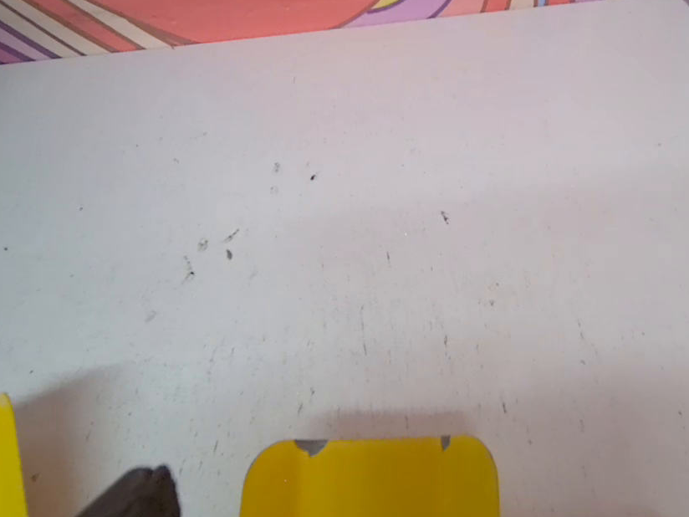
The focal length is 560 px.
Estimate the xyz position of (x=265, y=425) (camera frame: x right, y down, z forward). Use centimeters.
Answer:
(-2.4, 5.2, 21.1)

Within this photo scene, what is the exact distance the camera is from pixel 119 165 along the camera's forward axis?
0.32 meters

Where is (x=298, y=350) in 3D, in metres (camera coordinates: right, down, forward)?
(-0.015, 0.031, 0.228)

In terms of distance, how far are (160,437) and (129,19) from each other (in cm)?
32.0

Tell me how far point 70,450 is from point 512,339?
15.6 centimetres

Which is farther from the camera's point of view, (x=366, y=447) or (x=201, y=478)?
(x=201, y=478)

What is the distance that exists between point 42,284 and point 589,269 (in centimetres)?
23.2

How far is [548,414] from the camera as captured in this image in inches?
7.59

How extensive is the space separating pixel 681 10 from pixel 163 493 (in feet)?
1.32

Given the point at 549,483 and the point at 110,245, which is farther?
the point at 110,245

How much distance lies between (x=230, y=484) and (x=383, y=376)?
0.06 meters

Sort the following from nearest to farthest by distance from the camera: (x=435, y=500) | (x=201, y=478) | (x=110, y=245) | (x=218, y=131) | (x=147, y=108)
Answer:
(x=435, y=500)
(x=201, y=478)
(x=110, y=245)
(x=218, y=131)
(x=147, y=108)

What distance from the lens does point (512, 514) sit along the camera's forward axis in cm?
17.7

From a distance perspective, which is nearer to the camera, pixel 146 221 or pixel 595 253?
pixel 595 253

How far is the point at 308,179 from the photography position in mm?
290

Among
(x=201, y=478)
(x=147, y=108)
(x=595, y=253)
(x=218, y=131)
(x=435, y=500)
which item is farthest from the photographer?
(x=147, y=108)

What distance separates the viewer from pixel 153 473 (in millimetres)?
106

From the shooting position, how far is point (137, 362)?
0.24 m

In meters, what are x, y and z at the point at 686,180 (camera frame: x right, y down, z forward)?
(0.169, -0.035, 0.249)

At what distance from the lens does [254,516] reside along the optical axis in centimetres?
17.7

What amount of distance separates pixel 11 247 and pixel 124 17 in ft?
0.69

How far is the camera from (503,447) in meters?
0.19

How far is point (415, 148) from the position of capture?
0.29 meters
